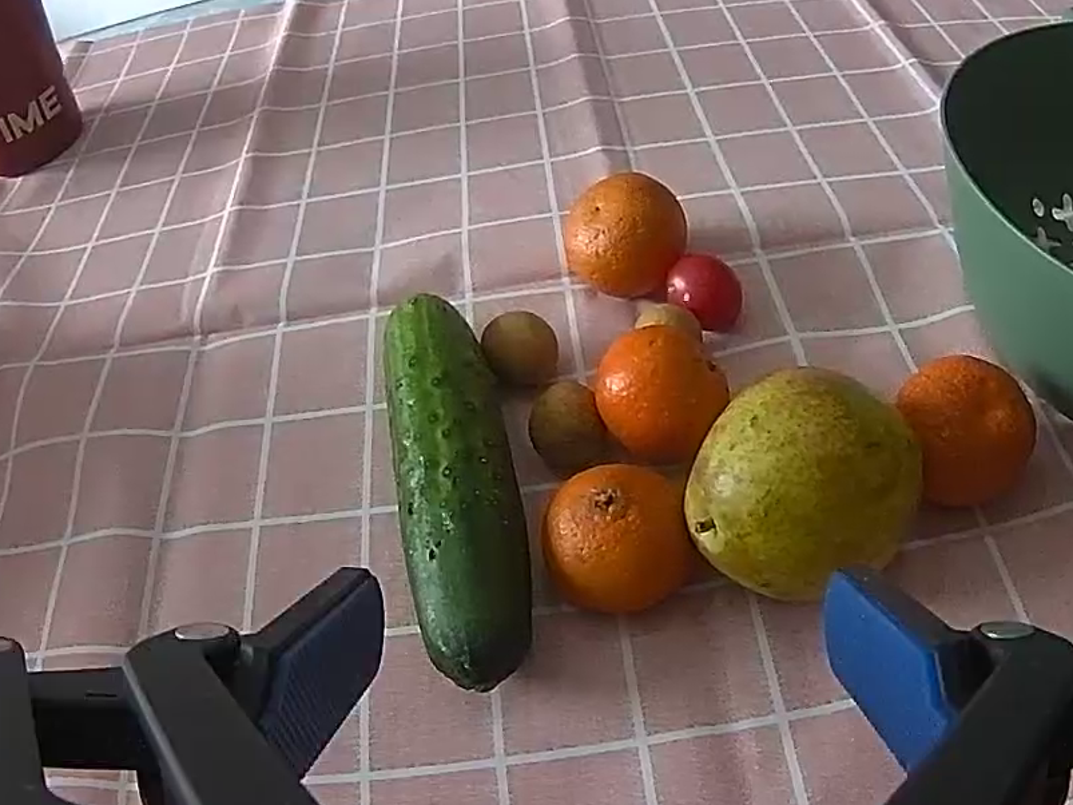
Would the left arm have the shorter reach to the pink checked cloth @ column 330, row 206, if arms stood at the photo's left and right edges?
Answer:
yes
If you read the image row by row starting at the bottom edge, which of the small red tomato @ column 704, row 292 or the cucumber comes up first?
Answer:
the cucumber
If paper is unrolled rightward across the image from beyond both, which of the cucumber or the pear vanishes under it second?
Answer:
the pear
To narrow the gap between the cucumber and the pear by nudging only the pear, which side of the pear do you touch, right or left, in the camera's view?
Answer:
right
Viewing this photo on a small screen that starts at the top and scrolls down, which of the pear or the small red tomato @ column 704, row 292 comes into view first?
Answer:
the small red tomato
